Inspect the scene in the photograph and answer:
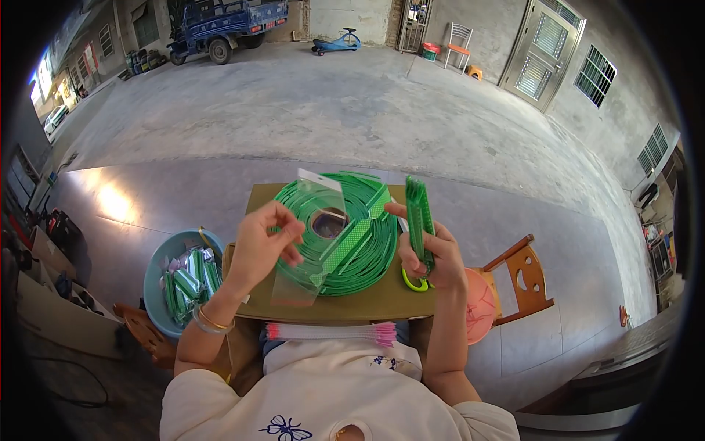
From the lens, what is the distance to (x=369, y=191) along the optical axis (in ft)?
1.73

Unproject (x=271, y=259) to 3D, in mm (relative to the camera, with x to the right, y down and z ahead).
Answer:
(-86, 43, 245)

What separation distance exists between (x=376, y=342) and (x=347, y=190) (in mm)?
334

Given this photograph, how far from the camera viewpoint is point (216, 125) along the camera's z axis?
155.4 cm

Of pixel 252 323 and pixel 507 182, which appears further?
pixel 507 182

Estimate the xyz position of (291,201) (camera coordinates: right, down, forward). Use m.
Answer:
(-0.120, -0.044, 0.482)

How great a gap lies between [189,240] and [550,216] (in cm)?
223.2

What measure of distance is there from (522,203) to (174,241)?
6.671 feet

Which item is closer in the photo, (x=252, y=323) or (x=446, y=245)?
(x=446, y=245)

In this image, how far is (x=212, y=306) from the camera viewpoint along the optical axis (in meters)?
0.23

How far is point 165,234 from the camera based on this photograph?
1007 mm

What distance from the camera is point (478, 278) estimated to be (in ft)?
2.05

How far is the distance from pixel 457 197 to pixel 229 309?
1.38 metres

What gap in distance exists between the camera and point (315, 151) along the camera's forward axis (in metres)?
1.39

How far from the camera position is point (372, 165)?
133.9 centimetres

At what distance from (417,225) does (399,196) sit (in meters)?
0.73

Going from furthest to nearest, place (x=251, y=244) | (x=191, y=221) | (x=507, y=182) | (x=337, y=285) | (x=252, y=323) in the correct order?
1. (x=507, y=182)
2. (x=191, y=221)
3. (x=252, y=323)
4. (x=337, y=285)
5. (x=251, y=244)

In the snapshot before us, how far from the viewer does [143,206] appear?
1.12m

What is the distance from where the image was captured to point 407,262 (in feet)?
0.86

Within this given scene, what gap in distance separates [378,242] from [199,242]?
1.866 feet

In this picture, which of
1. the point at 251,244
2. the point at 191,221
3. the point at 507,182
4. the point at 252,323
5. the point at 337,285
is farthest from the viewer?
the point at 507,182

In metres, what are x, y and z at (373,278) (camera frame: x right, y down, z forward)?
(0.051, 0.109, 0.424)

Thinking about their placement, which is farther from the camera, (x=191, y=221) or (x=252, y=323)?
(x=191, y=221)
